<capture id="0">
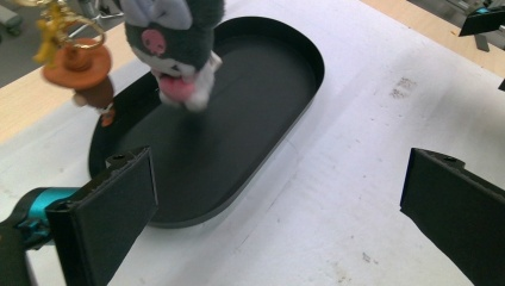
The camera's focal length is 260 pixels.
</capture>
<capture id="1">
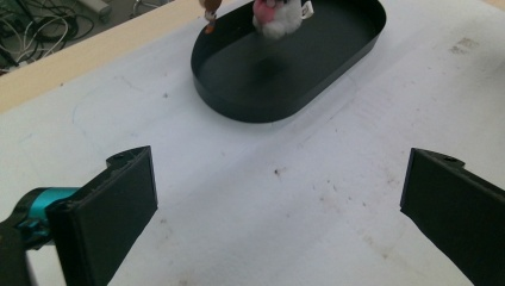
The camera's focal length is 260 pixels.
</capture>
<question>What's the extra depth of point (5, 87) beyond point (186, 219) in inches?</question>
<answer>2.5 in</answer>
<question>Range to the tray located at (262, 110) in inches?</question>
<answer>10.5 in</answer>
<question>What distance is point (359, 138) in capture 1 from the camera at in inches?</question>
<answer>11.2 in</answer>
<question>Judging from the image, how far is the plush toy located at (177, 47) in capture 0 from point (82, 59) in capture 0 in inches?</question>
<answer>2.5 in</answer>
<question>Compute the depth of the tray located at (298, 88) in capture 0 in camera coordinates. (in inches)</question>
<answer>13.1 in</answer>
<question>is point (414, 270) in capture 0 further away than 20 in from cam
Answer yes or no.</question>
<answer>no</answer>
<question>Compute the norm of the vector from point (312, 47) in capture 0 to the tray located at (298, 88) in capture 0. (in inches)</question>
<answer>2.3 in</answer>
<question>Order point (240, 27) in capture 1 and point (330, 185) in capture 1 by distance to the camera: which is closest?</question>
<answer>point (330, 185) in capture 1</answer>
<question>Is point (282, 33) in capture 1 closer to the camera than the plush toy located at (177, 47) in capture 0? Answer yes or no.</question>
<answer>no</answer>
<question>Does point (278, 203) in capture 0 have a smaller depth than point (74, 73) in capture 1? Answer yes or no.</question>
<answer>yes</answer>
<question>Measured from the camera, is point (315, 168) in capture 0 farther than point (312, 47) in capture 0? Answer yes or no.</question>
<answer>no</answer>
